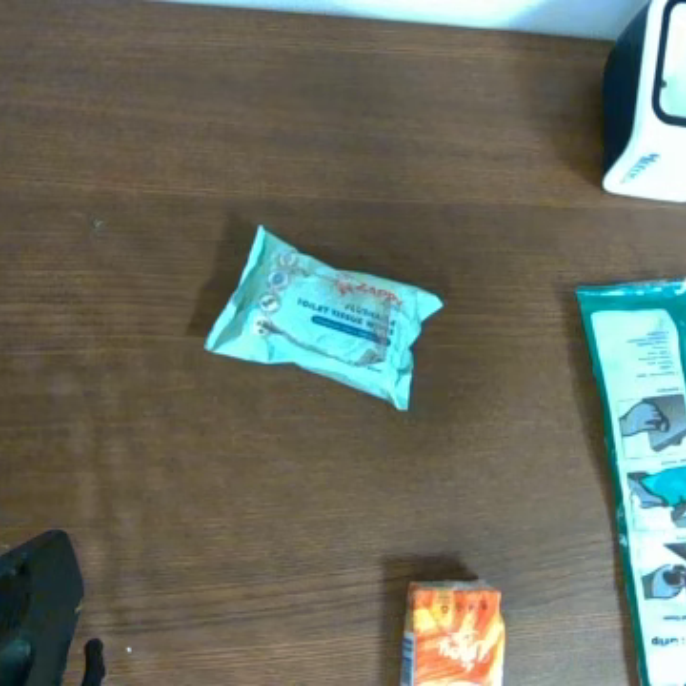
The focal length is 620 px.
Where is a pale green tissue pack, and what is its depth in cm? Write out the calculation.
Pixel: (330, 321)
Endpoints: (237, 289), (411, 346)
Size in the image = √((411 - 237)² + (346 - 289)²) = 183 px
Physical size ≈ 11.2 cm
Distance from the camera = focal length × physical size / size in the image = 620 × 11.2 / 183 = 37.9 cm
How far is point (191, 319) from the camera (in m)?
0.392
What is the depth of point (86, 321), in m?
0.379
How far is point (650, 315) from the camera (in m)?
0.433
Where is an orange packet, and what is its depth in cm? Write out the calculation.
Pixel: (452, 625)
Endpoints: (406, 633), (504, 633)
Size in the image = 504 - 406 = 98 px
Physical size ≈ 5.7 cm
Distance from the camera = focal length × physical size / size in the image = 620 × 5.7 / 98 = 36.1 cm
